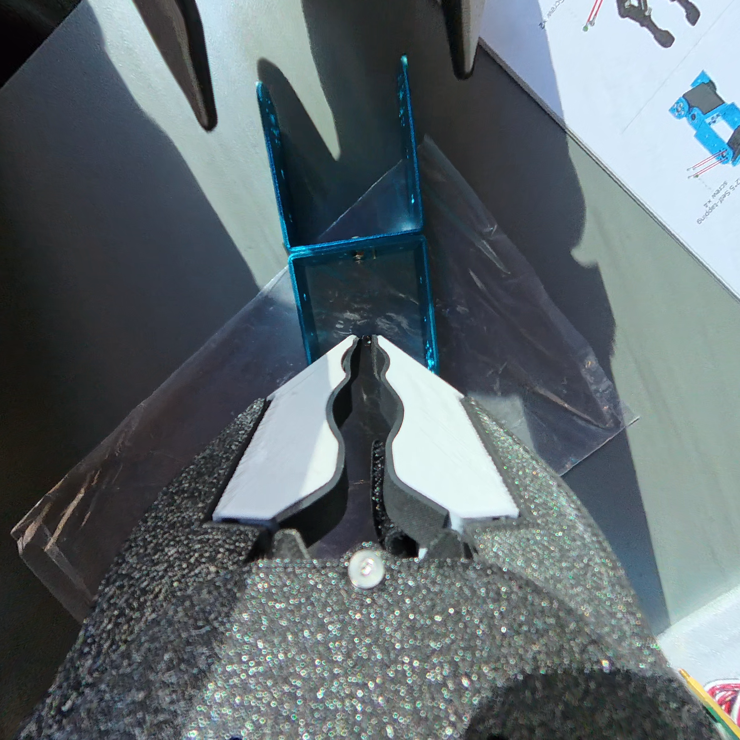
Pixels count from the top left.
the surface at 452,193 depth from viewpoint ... 142mm
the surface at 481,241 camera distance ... 146mm
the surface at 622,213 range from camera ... 144mm
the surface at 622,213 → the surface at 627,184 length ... 12mm
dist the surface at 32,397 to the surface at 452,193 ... 232mm
